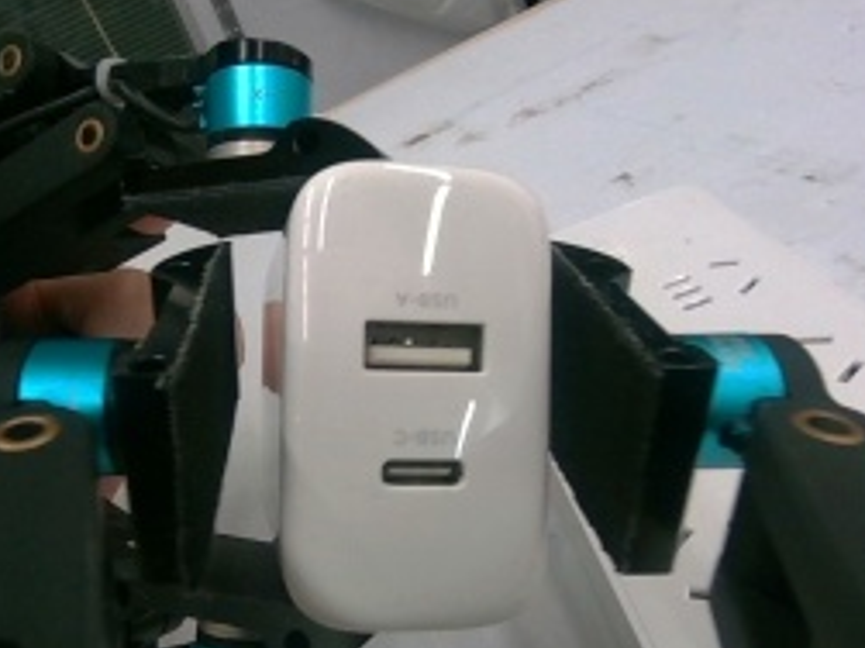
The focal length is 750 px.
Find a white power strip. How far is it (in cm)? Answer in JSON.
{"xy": [721, 284], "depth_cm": 21.0}
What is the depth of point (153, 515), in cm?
7.5
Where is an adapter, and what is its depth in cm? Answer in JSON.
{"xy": [418, 294], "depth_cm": 7.8}
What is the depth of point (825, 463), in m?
0.063
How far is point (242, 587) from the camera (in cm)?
9.4
